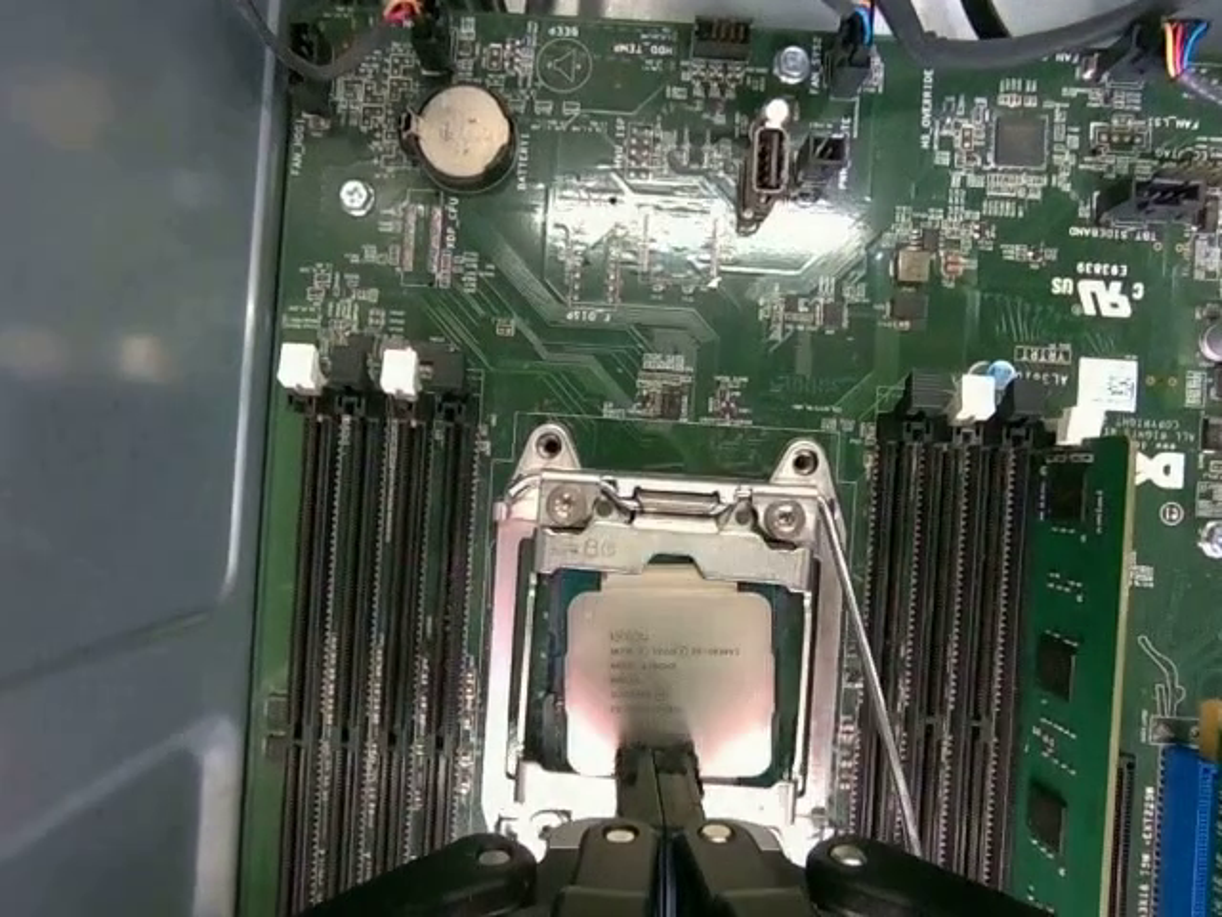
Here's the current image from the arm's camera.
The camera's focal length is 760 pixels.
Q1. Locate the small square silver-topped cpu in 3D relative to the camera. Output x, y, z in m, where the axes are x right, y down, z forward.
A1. (0.013, 0.040, 0.153)

